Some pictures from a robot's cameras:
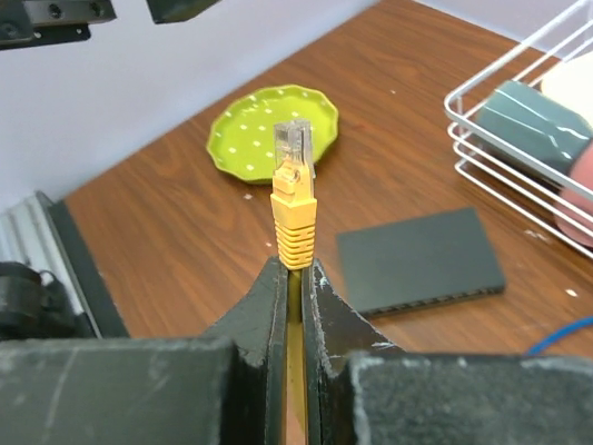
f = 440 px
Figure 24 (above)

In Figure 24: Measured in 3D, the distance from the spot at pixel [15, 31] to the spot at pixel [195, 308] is 15.6 inches.
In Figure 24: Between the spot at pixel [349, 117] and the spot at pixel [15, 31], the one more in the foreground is the spot at pixel [15, 31].
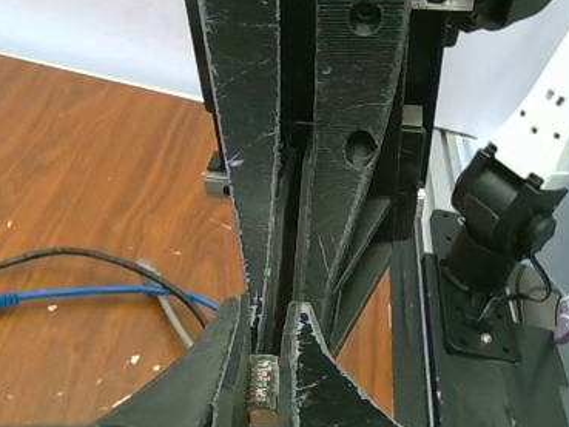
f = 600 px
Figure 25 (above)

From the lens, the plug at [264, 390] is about 4.8 inches away.
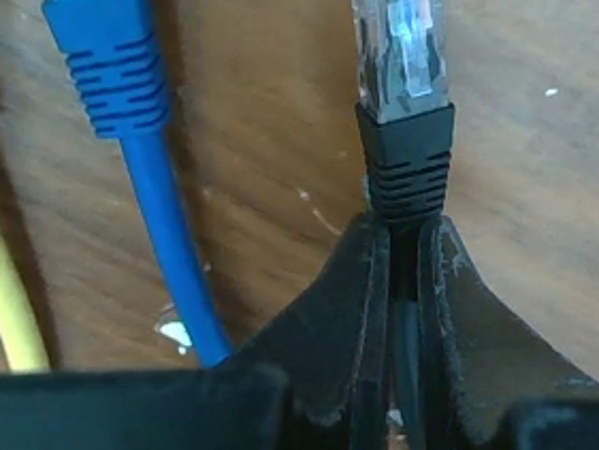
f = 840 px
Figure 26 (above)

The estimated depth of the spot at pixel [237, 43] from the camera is 5.4 inches.
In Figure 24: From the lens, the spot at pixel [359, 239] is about 19.4 inches away.
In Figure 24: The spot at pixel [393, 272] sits 18.2 inches from the camera.
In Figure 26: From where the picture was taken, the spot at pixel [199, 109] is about 5.6 inches away.
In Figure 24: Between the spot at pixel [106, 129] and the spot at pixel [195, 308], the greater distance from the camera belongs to the spot at pixel [106, 129].
